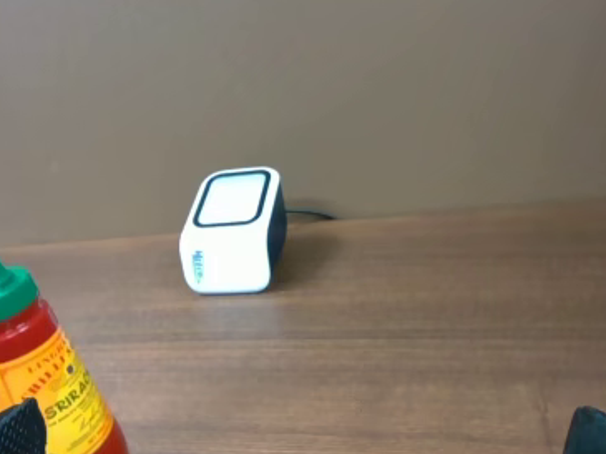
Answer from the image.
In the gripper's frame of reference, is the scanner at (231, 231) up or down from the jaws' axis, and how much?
5.4 in down
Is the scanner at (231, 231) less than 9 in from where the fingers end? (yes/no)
no
